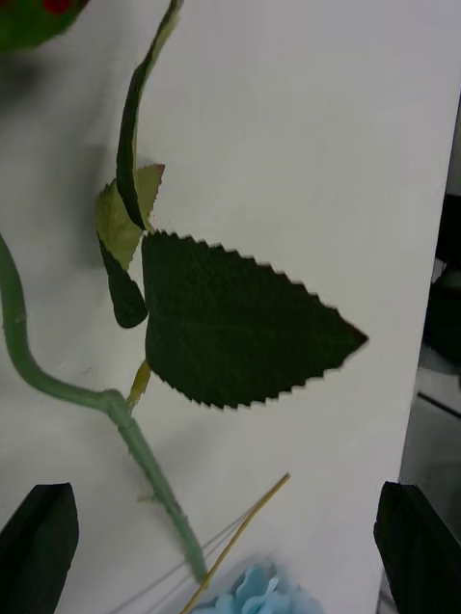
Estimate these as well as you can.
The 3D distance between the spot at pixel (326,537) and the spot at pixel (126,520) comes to 24.6 centimetres.
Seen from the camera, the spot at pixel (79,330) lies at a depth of 13.0 centimetres.
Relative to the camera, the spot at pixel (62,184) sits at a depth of 11.1 centimetres.
